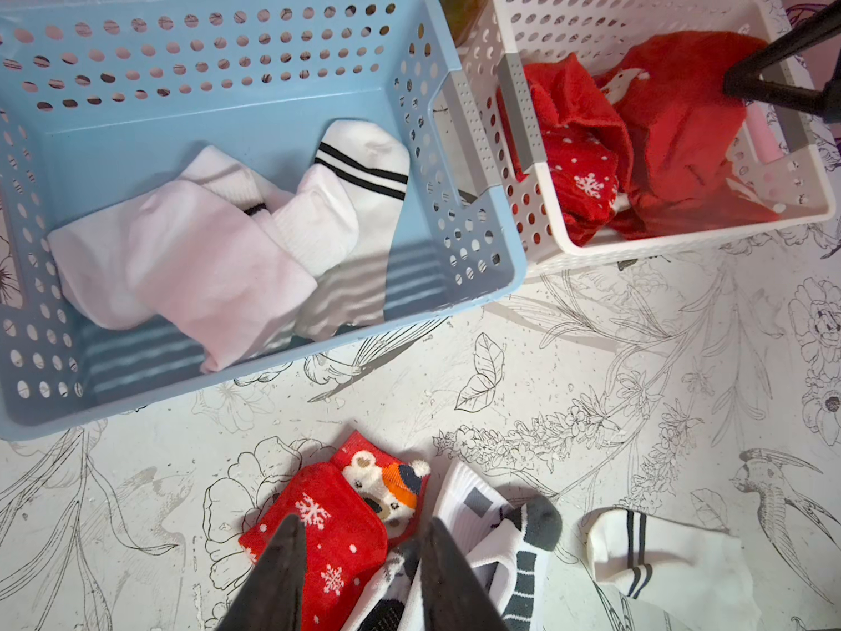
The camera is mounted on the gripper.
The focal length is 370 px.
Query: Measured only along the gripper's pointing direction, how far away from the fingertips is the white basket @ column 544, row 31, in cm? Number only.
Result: 33.9
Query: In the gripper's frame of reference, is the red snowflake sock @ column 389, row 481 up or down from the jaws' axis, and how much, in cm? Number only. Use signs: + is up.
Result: -12.8
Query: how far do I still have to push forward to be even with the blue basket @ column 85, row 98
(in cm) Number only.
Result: 22.7
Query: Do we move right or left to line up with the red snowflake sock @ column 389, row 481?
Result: right
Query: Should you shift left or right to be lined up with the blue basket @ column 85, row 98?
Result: left
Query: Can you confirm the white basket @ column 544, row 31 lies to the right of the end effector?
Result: Yep.
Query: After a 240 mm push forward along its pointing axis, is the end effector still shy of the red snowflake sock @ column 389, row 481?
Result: Nope.
